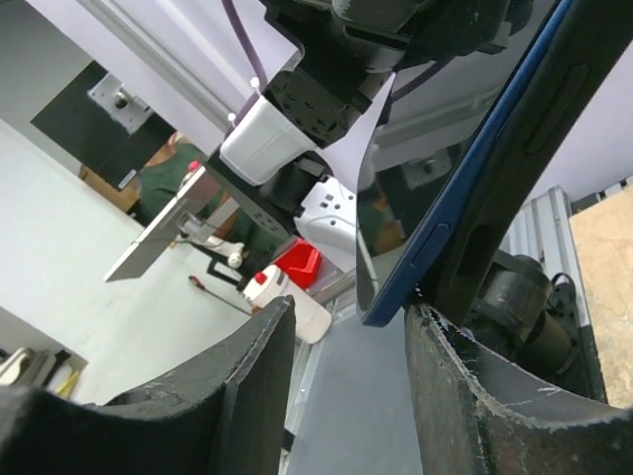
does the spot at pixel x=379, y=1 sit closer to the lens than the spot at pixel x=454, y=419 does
no
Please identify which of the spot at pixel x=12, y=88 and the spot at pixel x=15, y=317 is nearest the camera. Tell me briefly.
Going with the spot at pixel x=15, y=317.
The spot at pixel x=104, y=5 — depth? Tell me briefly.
Maybe 66.2cm.
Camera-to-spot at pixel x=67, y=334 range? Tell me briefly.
Roughly 236.7cm from the viewpoint.
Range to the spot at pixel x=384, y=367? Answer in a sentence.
Its depth is about 73.2cm.
